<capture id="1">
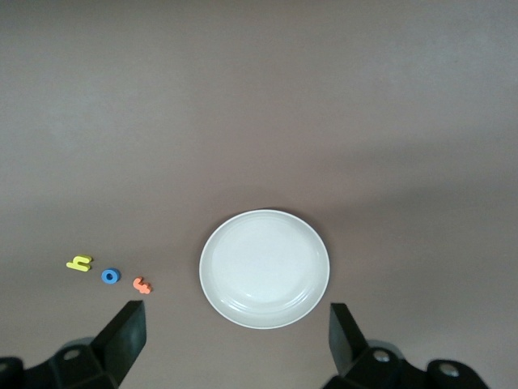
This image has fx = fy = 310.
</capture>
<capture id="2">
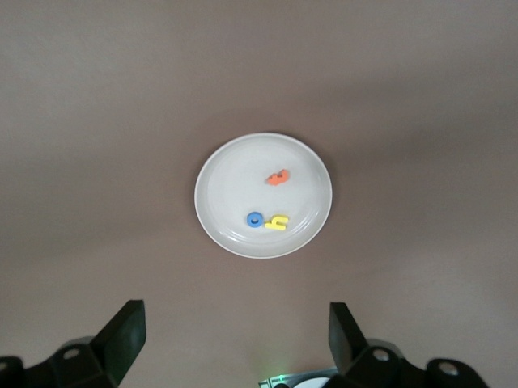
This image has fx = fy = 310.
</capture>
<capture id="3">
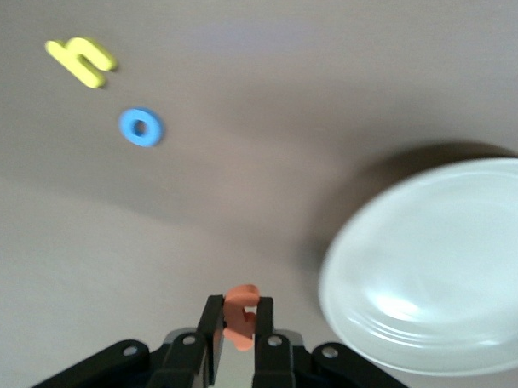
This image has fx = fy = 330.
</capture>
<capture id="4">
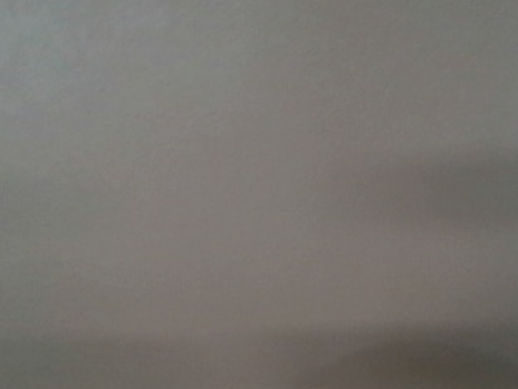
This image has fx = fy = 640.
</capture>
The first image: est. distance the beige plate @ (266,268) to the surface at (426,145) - 30.6 centimeters
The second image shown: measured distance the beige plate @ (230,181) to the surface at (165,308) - 27.2 centimeters
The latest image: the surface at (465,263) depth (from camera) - 29.9 centimeters
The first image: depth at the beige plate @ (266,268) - 49.9 centimeters
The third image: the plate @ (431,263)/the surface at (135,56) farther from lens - The plate @ (431,263)
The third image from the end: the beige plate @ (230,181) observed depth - 46.2 centimeters
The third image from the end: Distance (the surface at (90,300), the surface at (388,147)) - 55.0 centimeters
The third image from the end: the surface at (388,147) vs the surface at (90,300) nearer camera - The surface at (388,147)
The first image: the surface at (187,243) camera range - 49.1 centimeters
